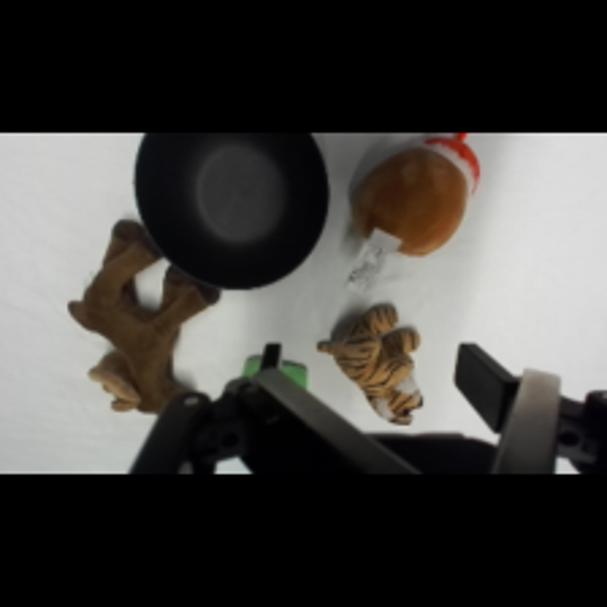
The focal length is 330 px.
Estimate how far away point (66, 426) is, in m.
0.440
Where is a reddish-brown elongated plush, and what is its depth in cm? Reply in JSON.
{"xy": [136, 326], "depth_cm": 35.2}
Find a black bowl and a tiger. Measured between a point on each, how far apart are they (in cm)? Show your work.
Black bowl: at (234, 204), depth ≈ 35.3 cm
Tiger: at (380, 359), depth ≈ 37.1 cm
Difference across the image ≈ 23.4 cm
Depth difference = 37.1 - 35.3 = 1.8 cm
Distance = √(difference across the image² + depth difference²) = √(23.4² + 1.8²) = 23.5 cm
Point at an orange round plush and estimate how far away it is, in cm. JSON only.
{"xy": [410, 201], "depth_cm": 28.8}
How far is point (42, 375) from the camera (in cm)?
41.5
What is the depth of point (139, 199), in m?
0.291
